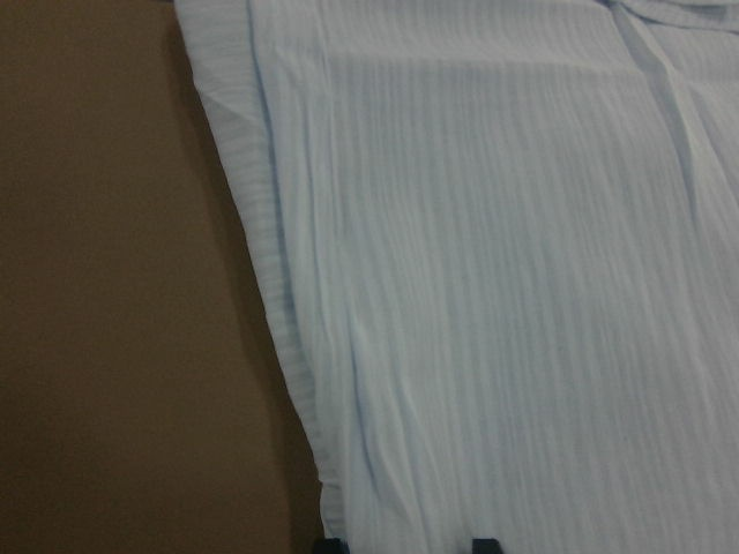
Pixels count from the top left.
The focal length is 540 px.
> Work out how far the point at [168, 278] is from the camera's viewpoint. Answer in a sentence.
The point at [168, 278] sits 16.5 cm from the camera.
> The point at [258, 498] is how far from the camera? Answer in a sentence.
The image puts the point at [258, 498] at a depth of 15.3 cm.
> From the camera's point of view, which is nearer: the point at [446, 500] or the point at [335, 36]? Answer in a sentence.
Between the point at [446, 500] and the point at [335, 36], the one more in the foreground is the point at [446, 500].
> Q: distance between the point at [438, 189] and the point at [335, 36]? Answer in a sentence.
The Euclidean distance from the point at [438, 189] to the point at [335, 36] measures 6.9 cm.
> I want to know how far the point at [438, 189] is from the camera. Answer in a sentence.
The distance from the camera to the point at [438, 189] comes out to 19.0 cm.
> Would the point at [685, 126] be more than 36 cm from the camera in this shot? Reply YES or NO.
NO
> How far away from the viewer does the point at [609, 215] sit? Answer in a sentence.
The image puts the point at [609, 215] at a depth of 20.1 cm.
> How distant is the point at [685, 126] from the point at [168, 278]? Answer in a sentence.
The distance separating the point at [168, 278] and the point at [685, 126] is roughly 21.3 cm.
